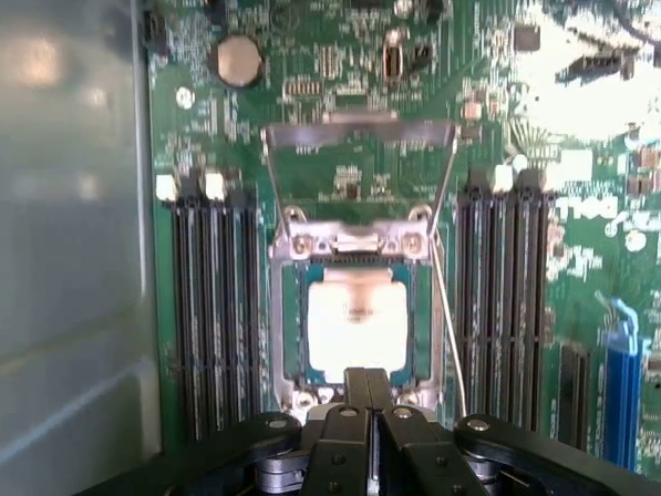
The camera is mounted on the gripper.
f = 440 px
Give the range difference of the spot at (642, 416) relative to the spot at (74, 47). Report lengths in meters. 0.049 metres more distance.
Let me know whether the spot at (508, 416) is farther from the camera than 0.1 metres. (yes/no) Yes.
Tell me the distance from the viewpoint to the spot at (619, 365). Report lengths in meters. Looks like 0.182 metres.
Check whether the distance from the camera to the spot at (498, 359) exceeds 0.1 metres. (yes/no) Yes.
What is the distance between the camera and the spot at (513, 148), in meters? 0.186 metres.
Report the depth value at the spot at (115, 83). Report lengths in meters. That's 0.169 metres.
